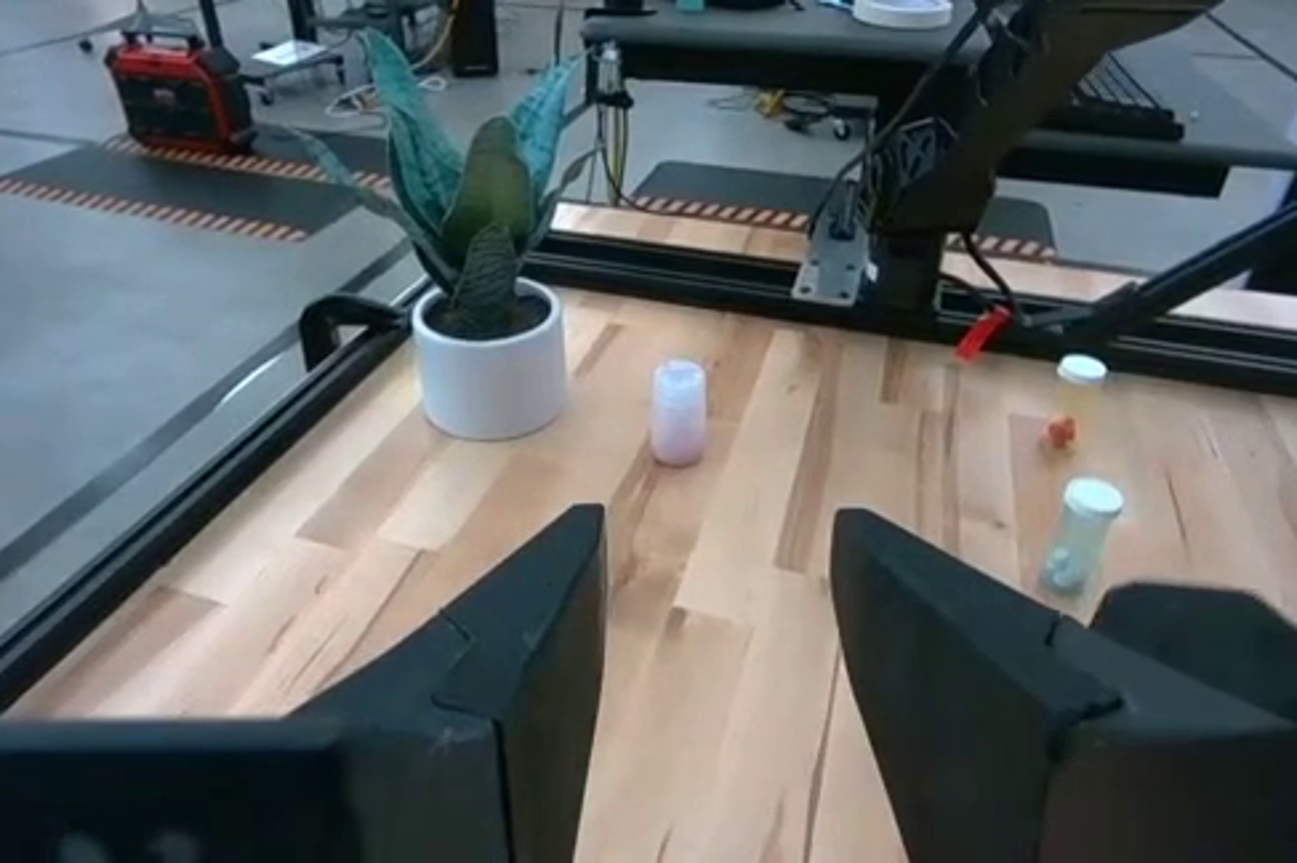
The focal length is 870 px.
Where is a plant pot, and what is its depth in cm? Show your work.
Pixel: (491, 382)
Edge pixels: (418, 369), (564, 354)
Apparent size = √((564 - 418)² + (369 - 354)²) = 147 px
Physical size ≈ 9.3 cm
Depth = focal length × physical size / apparent size = 870 × 9.3 / 147 = 55.0 cm
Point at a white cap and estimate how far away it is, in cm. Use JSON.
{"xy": [1082, 368], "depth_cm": 53.5}
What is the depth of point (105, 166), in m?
3.280
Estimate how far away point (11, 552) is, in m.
1.612
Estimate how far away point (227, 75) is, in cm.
327.0
